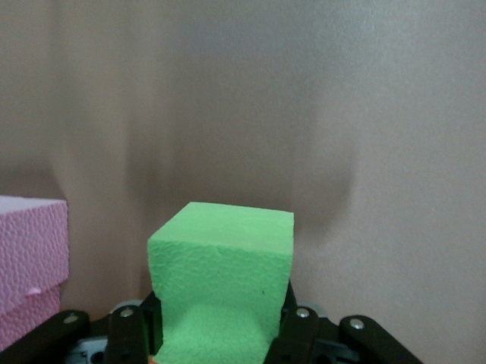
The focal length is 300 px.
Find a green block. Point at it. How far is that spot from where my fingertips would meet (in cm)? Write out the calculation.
Where the fingertips would meet: at (226, 296), depth: about 16.4 cm
Green block: at (220, 258), depth: about 11.3 cm
Forward = object depth - fingertip depth = 11.3 - 16.4 = -5.1 cm
Right of the fingertips: about 0.1 cm
Down from the fingertips: about -3.4 cm
Total distance = sqrt(forward^2 + right^2 + down^2) = sqrt((-5.1)^2 + 0.1^2 + (-3.4)^2) = 6.1 cm
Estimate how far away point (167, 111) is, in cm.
19.3
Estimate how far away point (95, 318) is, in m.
0.220
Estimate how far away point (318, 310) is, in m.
0.170
